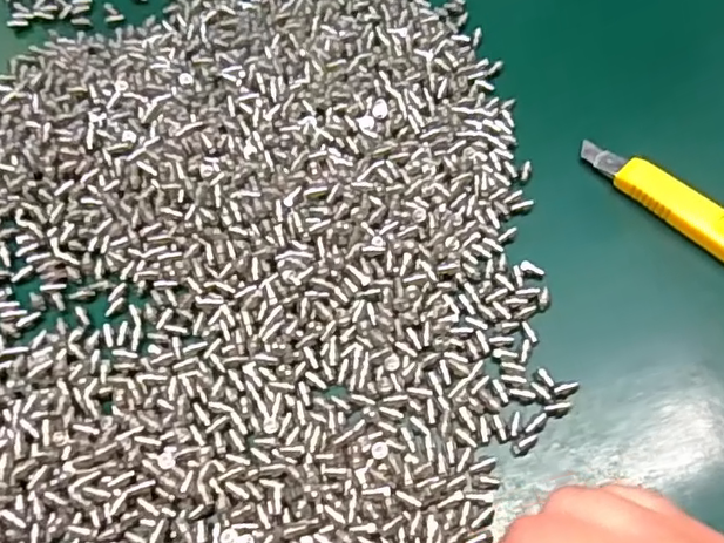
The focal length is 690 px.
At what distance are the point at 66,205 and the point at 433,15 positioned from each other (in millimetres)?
198

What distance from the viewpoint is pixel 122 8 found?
38.7cm

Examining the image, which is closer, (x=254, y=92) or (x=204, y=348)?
(x=204, y=348)

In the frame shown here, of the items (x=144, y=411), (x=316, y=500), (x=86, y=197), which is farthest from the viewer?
(x=86, y=197)

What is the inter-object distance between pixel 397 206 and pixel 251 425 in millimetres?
107

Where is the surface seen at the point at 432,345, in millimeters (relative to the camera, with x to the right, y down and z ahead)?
(28, 30, 268)

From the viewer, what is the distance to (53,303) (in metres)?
0.30

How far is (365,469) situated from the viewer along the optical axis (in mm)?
246

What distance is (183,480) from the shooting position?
24.9cm

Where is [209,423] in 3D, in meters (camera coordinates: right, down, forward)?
(-0.057, 0.058, 0.265)

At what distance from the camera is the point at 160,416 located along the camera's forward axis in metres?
0.27

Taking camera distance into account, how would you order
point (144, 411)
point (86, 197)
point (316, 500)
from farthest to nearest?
point (86, 197) → point (144, 411) → point (316, 500)

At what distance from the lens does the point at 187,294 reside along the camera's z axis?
0.29m

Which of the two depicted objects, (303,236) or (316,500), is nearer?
(316,500)

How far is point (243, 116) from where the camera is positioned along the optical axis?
319 millimetres

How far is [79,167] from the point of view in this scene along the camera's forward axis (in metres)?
0.32

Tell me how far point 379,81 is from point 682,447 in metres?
0.21

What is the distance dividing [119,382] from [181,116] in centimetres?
12.4

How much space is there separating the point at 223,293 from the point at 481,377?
0.361 ft

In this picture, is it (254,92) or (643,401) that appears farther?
(254,92)

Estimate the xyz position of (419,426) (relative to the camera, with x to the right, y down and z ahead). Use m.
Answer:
(0.022, 0.058, 0.255)

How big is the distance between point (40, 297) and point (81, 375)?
0.146 ft

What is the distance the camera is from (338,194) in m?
0.29
